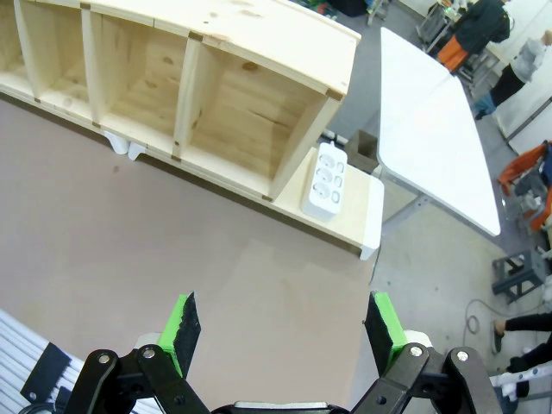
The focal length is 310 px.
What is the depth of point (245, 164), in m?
0.601
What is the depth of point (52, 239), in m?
0.468
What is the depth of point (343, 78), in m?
0.379
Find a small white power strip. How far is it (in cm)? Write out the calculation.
Location: (323, 197)
Edges: (309, 177), (343, 185)
Span in pixels = sqrt((343 - 309)^2 + (185 - 177)^2) = 35 px
True span ≈ 7.4 cm
Depth = focal length * true span / span in pixels = 310 * 7.4 / 35 = 65.5 cm
